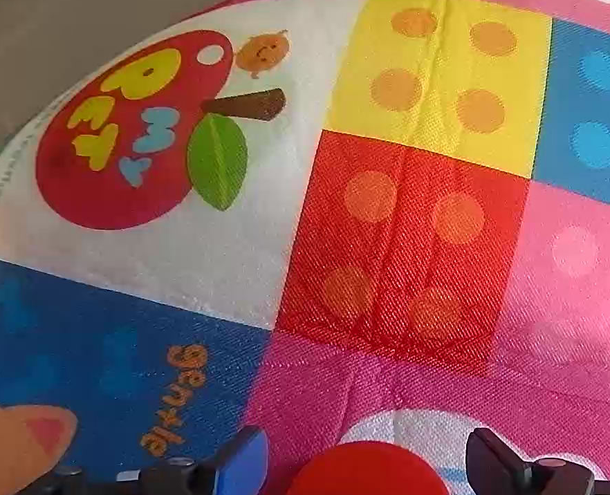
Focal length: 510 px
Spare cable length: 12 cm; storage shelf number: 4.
1. Determine whether the spot at pixel (535, 244) is located at a distance greater than 10 cm from the camera. Return a boolean.
true
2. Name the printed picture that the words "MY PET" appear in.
a red apple
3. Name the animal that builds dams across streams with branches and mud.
the beaver
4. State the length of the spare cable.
12 cm
5. In this picture, how far from the camera is the patterned play cloth at (427, 191)?
22.8 cm, roughly.
6. depth from camera for the spot at pixel (152, 200)
Depth: 24.6 cm.
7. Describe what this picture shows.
A colourful printed fabric with patches of yellow, red, pink, white and blue, an apple design and some lettering, seen from above with gripper tips and a rounded red shape at the bottom edge.
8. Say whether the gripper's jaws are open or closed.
open
